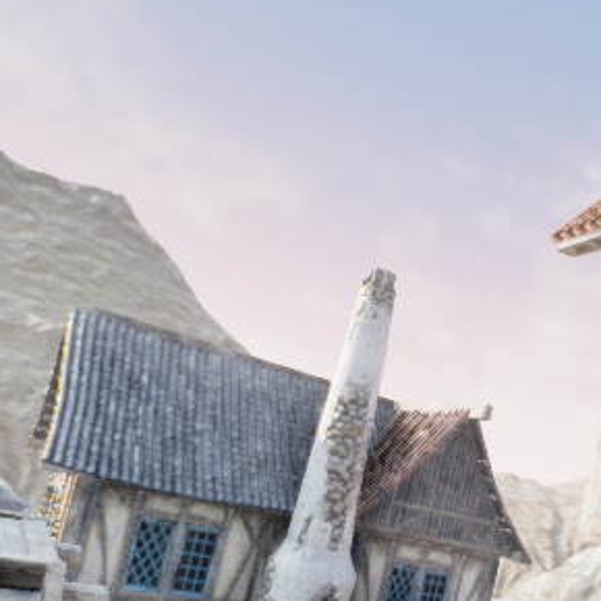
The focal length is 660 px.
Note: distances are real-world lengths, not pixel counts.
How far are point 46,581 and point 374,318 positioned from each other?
9.68 metres

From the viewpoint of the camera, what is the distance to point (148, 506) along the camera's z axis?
1190 cm

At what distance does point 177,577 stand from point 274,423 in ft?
12.3

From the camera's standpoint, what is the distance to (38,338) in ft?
223

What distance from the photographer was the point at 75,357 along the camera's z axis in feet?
42.6

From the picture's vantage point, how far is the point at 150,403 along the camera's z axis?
1300 centimetres

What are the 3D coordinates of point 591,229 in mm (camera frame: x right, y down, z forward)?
(2975, -690, 6681)

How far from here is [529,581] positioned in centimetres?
4166

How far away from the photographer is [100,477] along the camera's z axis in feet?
36.9

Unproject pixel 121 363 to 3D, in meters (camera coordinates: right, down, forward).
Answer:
(-3.41, 1.35, 13.35)

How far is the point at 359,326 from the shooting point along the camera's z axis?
13033 millimetres

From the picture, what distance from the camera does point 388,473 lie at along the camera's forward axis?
1320cm

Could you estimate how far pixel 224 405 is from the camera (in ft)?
45.5

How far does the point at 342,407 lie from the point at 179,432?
316 centimetres

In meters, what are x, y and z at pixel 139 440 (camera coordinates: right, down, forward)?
(-2.85, 2.61, 12.12)
